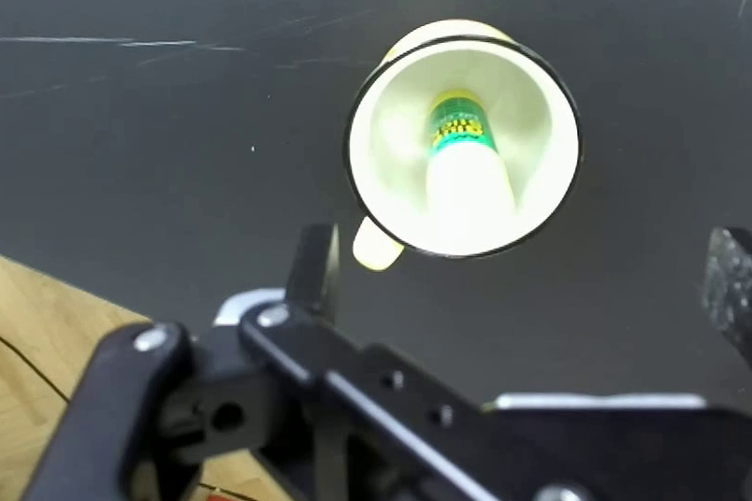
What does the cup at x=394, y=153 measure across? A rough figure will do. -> 9 centimeters
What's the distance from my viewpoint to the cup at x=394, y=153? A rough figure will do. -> 30 centimeters
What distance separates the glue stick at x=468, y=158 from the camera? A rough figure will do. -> 26 centimeters
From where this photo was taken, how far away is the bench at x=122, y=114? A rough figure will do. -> 37 centimeters
